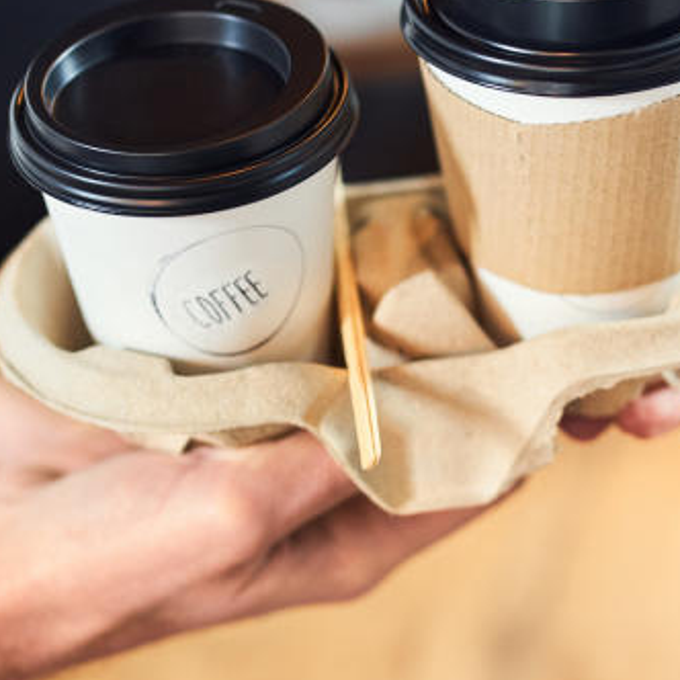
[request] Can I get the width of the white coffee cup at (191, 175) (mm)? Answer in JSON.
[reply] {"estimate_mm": 93}
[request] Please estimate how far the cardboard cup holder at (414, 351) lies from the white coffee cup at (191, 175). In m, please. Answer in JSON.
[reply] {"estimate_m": 0.094}
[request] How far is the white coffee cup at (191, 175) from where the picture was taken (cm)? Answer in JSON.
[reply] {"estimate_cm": 38.1}
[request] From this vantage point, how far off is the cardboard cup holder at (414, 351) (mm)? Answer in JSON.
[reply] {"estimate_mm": 448}
